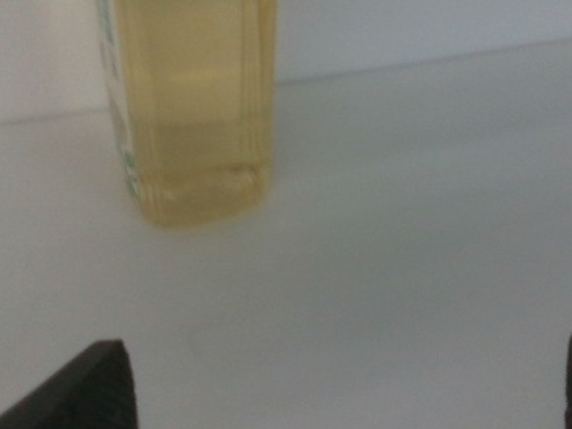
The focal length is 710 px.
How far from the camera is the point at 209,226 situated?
331mm

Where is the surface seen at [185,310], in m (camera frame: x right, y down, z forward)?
(-0.041, 0.039, 0.294)

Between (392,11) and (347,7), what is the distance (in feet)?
0.098

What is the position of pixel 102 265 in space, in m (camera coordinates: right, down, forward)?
(-0.078, 0.022, 0.310)

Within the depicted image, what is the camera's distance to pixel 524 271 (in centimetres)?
32.4

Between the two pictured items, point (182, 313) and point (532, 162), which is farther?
point (532, 162)

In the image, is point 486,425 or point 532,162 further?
point 532,162

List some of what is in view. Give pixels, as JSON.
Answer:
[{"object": "yellow bottle", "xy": [188, 71]}]

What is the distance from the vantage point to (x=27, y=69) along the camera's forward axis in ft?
1.152

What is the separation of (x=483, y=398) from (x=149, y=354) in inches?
5.11

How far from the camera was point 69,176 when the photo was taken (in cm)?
34.8

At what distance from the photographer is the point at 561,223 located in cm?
35.1

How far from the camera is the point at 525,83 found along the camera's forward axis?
1.442 ft

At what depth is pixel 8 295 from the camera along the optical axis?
29.6cm

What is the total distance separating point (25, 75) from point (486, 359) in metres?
0.252

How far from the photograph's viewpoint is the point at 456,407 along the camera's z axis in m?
0.268

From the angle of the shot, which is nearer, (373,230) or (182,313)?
(182,313)

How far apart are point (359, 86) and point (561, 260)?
159 millimetres
